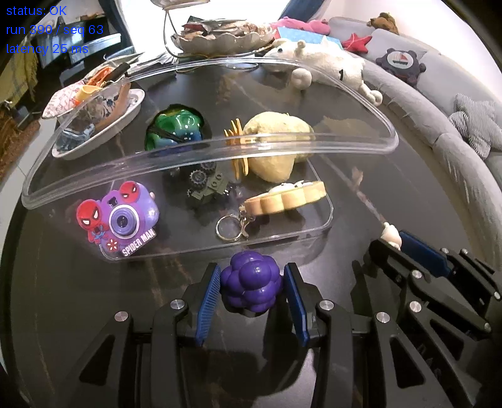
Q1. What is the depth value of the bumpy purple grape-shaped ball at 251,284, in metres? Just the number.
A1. 0.102

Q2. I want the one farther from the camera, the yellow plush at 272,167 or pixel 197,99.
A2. pixel 197,99

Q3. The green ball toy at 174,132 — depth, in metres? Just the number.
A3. 0.134

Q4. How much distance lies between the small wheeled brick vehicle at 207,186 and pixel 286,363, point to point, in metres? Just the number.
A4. 0.143

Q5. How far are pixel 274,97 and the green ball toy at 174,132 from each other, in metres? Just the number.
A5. 0.237

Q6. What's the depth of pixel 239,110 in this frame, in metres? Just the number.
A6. 0.259

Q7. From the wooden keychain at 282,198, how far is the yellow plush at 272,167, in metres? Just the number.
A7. 0.054

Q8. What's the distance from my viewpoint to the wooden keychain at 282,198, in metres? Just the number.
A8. 0.112

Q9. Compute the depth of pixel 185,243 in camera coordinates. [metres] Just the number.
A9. 0.146

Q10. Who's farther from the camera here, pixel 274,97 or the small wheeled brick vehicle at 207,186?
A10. pixel 274,97

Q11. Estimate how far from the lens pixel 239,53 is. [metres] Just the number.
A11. 0.354

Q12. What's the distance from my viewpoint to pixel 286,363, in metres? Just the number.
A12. 0.103

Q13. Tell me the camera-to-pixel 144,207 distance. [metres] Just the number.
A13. 0.129

